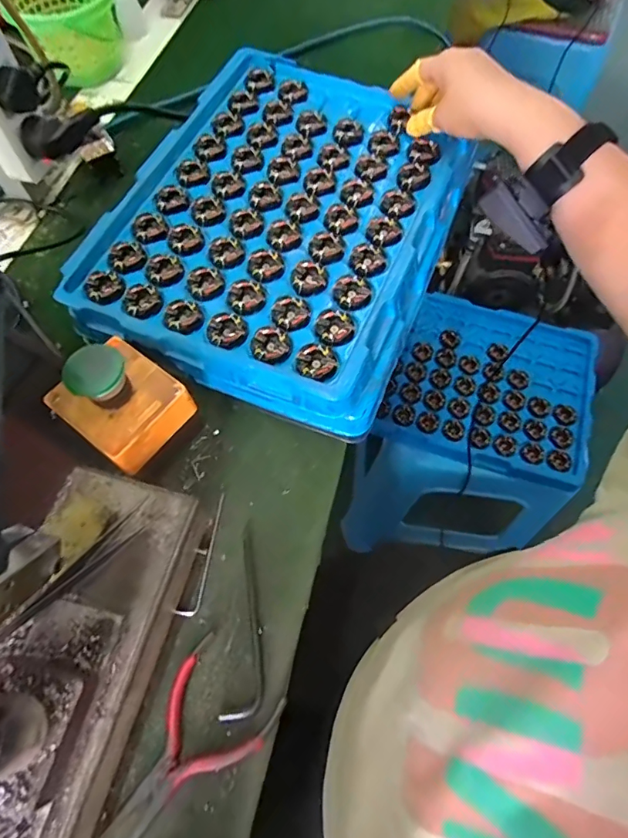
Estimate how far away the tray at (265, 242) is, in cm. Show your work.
Endpoints: (65, 262), (384, 394)
Real span ≈ 32.3 cm
Span in pixels = sqrt((384 - 65)^2 + (394 - 262)^2) = 345 px
Focal length ≈ 480 px
Distance = focal length * real span / span in pixels = 480 * 32.3 / 345 = 44.9 cm
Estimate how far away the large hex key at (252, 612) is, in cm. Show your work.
Endpoints: (250, 527), (222, 723)
Real span ≈ 13.9 cm
Span in pixels = sqrt((250 - 222)^2 + (723 - 527)^2) = 198 px
Distance = focal length * real span / span in pixels = 480 * 13.9 / 198 = 33.7 cm
